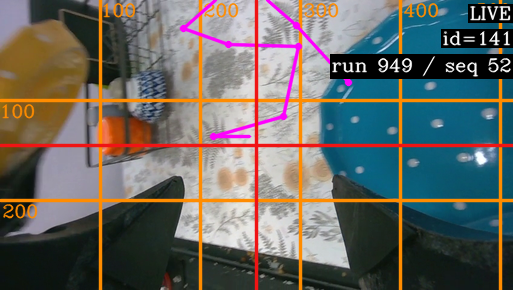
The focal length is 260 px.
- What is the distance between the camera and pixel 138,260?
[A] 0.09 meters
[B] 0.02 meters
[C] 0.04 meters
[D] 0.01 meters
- [A]
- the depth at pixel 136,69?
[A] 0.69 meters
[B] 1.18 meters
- [A]
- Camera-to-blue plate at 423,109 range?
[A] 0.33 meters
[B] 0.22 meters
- [B]
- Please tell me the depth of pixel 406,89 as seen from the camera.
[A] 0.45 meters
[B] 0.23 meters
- [B]
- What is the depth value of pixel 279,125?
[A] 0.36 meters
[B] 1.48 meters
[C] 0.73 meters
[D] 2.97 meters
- [A]
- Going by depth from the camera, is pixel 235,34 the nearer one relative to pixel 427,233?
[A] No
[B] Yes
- [A]
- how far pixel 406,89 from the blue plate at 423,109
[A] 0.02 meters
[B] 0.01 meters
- [A]
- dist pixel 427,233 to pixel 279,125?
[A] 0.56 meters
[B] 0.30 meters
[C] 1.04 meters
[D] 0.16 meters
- [B]
